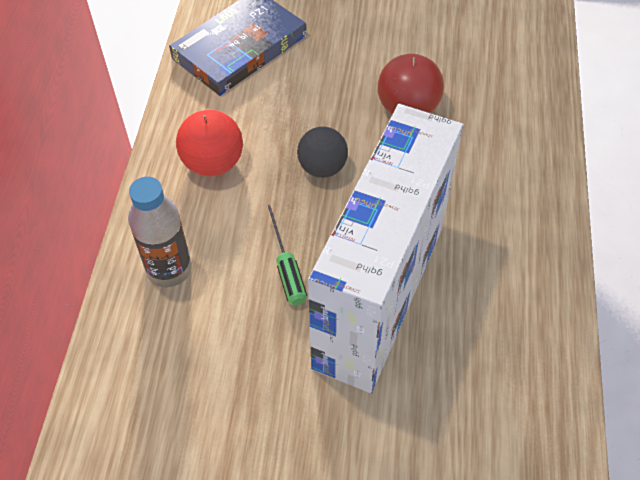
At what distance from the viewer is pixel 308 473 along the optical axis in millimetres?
745

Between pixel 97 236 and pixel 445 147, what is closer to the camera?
pixel 445 147

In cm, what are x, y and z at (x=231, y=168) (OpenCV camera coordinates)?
(-9.9, -8.0, 92.3)

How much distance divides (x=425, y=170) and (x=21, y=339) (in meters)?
1.021

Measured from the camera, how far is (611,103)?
2.128 m

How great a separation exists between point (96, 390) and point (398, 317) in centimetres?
29.7

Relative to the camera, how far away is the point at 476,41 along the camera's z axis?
3.458 ft

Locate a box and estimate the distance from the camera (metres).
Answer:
(381, 247), 0.675 metres

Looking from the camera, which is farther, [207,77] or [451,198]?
[207,77]

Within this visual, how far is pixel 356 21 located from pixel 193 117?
0.979 ft

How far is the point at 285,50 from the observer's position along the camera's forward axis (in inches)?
41.15

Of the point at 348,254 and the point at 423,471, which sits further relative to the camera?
the point at 423,471

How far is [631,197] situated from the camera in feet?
6.431

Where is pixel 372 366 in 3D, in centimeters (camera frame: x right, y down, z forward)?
(4.7, 11.3, 73.9)

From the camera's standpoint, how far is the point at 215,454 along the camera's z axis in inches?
29.74

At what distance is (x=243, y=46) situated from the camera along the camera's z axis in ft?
3.339

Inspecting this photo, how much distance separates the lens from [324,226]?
0.896 m

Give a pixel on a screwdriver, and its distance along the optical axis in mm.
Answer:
(289,273), 840 mm
